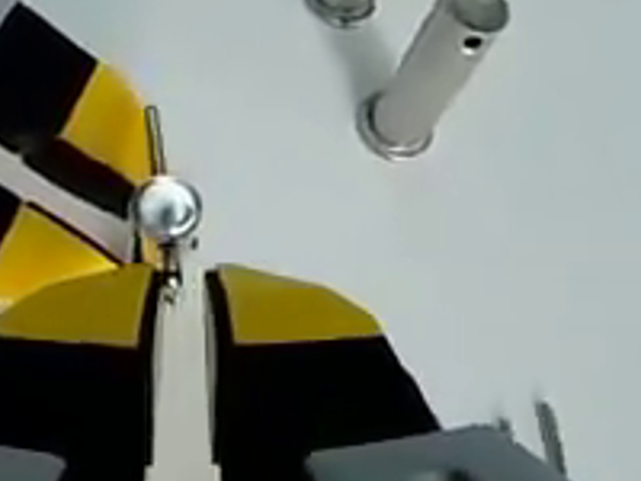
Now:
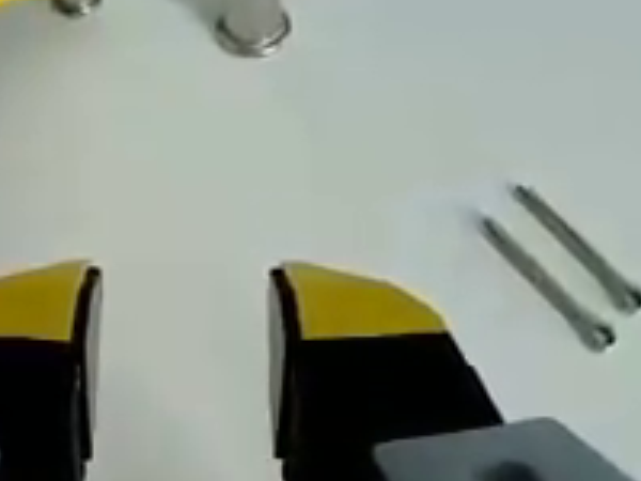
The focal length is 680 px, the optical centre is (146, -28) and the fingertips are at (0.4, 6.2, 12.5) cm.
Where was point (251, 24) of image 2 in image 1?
[398, 126]
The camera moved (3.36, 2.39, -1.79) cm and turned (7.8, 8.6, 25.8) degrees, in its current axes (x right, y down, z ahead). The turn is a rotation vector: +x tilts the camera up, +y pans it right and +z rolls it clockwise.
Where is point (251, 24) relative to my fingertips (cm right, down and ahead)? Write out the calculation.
In image 1: (398, 126)
Lens distortion: too large to triangulate
Depth by eye ≈ 21.5 cm
Right of the camera = (x − centre x) × depth / focal length = (251 − 146) × 21.5 / 680 = 3.3 cm
Down from the camera = (y − centre y) × depth / focal length = (24 − (-28)) × 21.5 / 680 = 1.6 cm
Offset = (right, down, depth) − fingertips = (3.3, 1.6, 21.5) − (0.4, 6.2, 12.5) = (2.9, -4.6, 9.0) cm
Between the fingers? no
